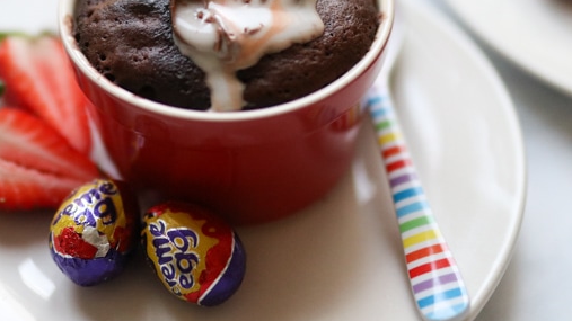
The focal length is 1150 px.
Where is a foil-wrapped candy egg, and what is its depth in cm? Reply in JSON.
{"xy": [95, 232], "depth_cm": 30.3}
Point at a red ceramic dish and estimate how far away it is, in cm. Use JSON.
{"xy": [232, 141], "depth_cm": 30.2}
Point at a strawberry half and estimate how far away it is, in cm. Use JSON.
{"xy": [16, 159], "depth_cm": 33.4}
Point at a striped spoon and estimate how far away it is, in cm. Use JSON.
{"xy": [416, 211], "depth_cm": 32.2}
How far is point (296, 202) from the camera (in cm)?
33.1
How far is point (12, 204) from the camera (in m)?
0.325
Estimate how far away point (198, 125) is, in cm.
29.8
